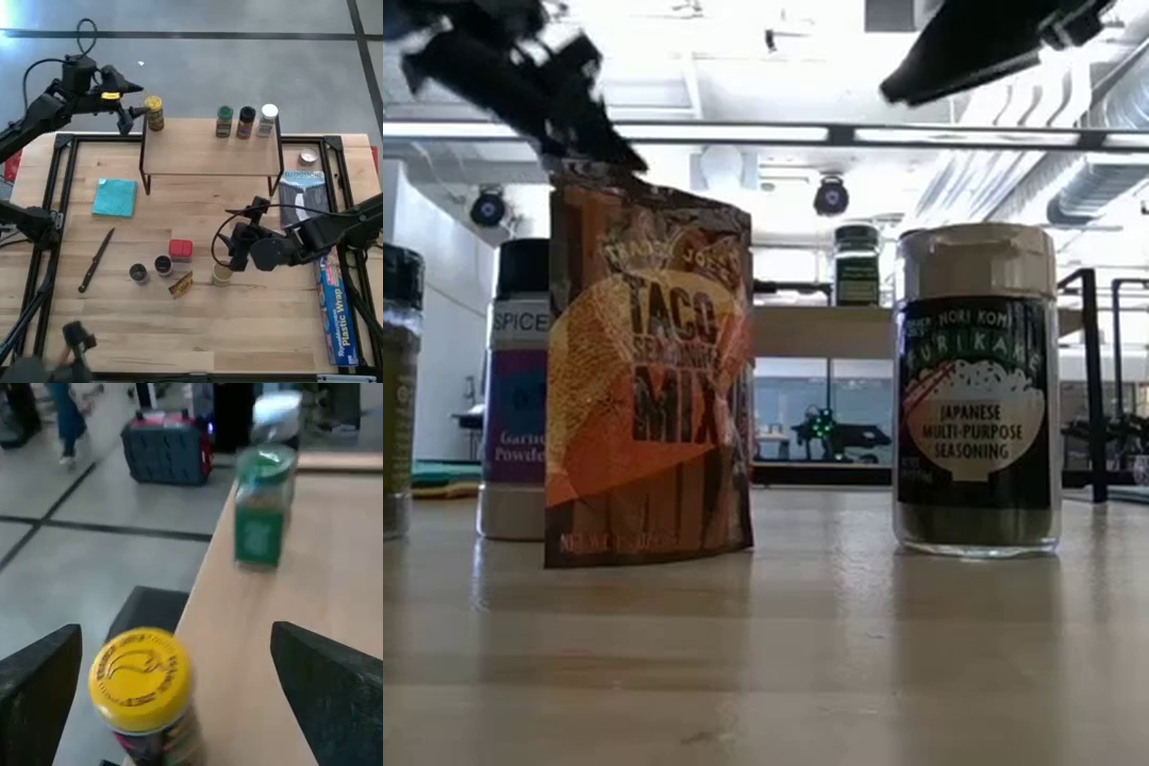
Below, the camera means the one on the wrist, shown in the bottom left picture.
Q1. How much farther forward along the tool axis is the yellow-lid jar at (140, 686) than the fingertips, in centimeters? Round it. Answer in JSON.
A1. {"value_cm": 3}

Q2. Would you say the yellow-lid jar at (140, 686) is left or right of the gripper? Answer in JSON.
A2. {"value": "left"}

